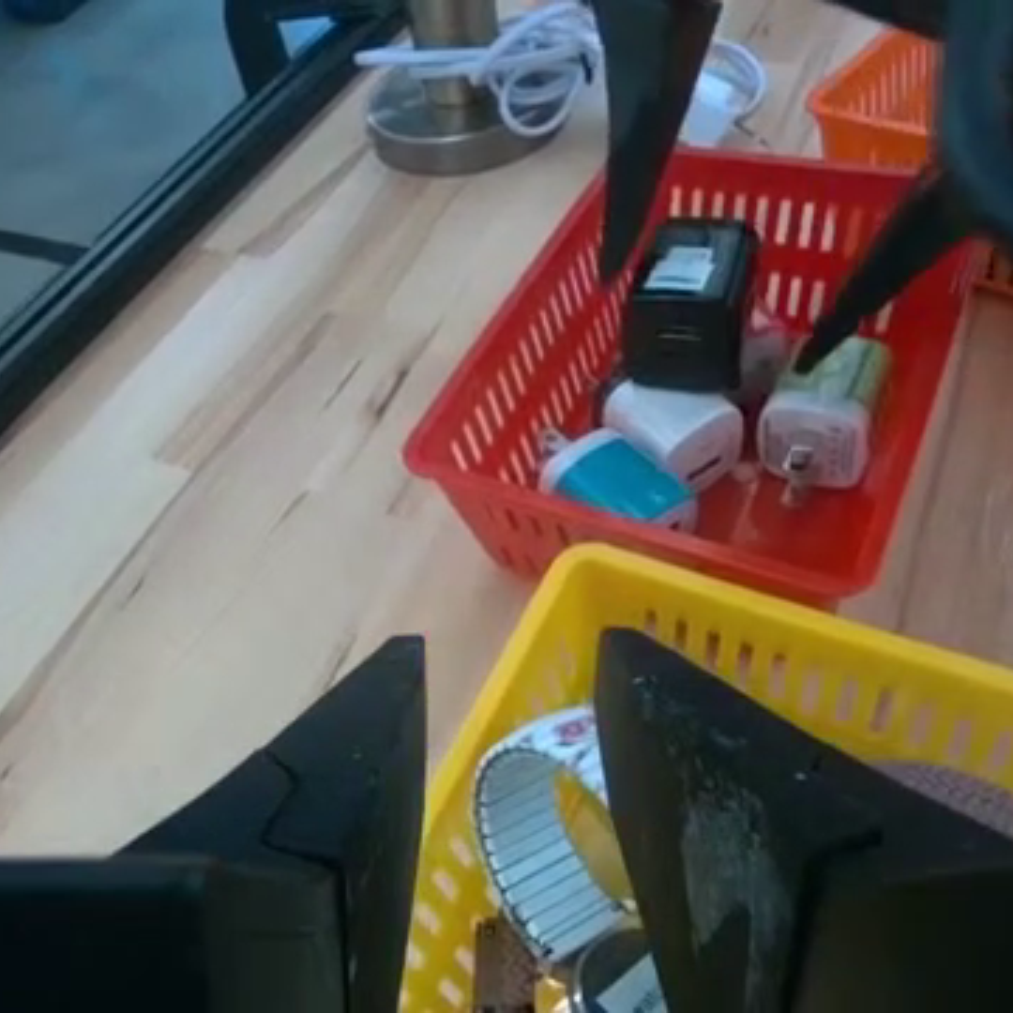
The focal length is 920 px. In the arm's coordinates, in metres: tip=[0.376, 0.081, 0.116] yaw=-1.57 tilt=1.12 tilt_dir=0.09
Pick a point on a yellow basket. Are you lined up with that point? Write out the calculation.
Yellow basket: at (882, 690)
Spot straight below the gripper: (582, 928)
Offset right in the picture ≈ 0.064 m
Offset up in the picture ≈ 0.037 m
Picture right, in the arm's axes = (cos(yaw), sin(yaw)) = (cos(-1.57), sin(-1.57)) = (0.001, -1.000)
Picture up, in the arm's axes = (-sin(yaw), cos(yaw)) = (1.000, 0.001)
Move = offset right × picture right + offset up × picture up = 0.064 × (0.001, -1.000) + 0.037 × (1.000, 0.001) = (0.037, -0.064) m
Target = tip + move = (0.376, 0.081) + (0.037, -0.064) = (0.413, 0.017) m
Length of the move = √(0.037² + (-0.064)²) = 0.074 m
Lined up (within 0.02 m)? 0.074 ≥ 0.02, so no
